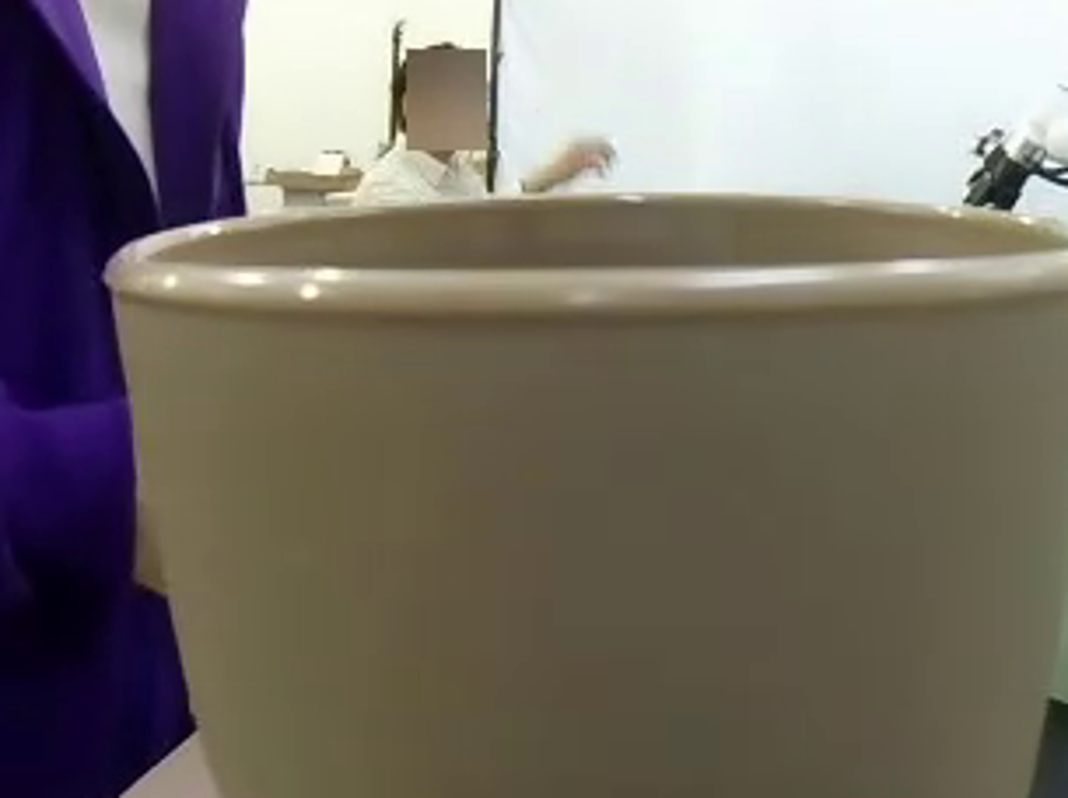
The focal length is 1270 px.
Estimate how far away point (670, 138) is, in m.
3.284
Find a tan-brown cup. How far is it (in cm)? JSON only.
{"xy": [614, 540], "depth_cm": 6.3}
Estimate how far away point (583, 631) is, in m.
0.066
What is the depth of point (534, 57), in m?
3.257
